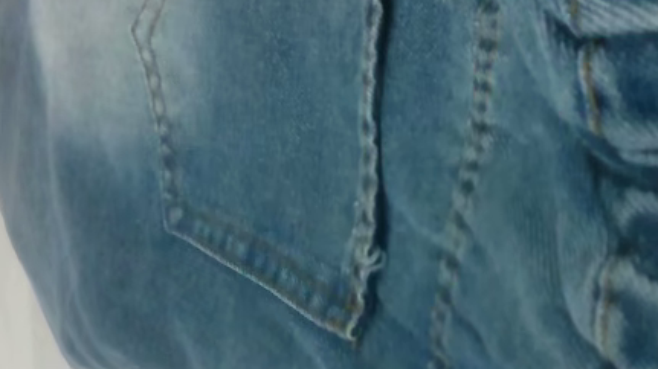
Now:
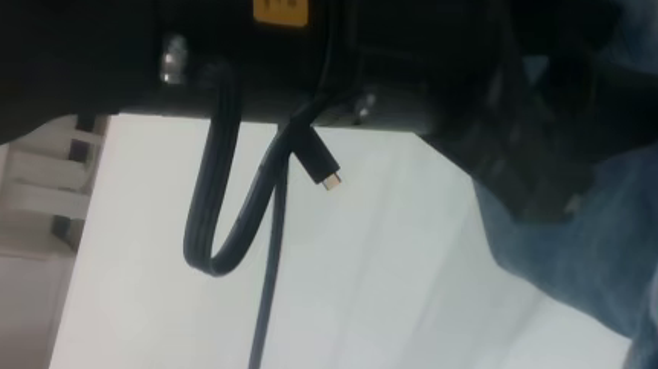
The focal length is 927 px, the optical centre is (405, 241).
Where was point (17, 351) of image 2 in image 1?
out of view
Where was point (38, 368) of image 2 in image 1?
out of view
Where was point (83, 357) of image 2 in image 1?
out of view
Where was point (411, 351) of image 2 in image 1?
out of view
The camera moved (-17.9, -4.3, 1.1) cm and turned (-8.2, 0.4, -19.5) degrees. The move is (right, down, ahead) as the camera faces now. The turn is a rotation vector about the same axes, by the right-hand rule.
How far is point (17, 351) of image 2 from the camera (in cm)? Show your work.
Match in image 1: out of view, so can't triangulate
Depth by eye ≈ 286.1 cm
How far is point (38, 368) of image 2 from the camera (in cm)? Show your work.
Match in image 1: out of view, so can't triangulate
Depth by eye ≈ 292.0 cm
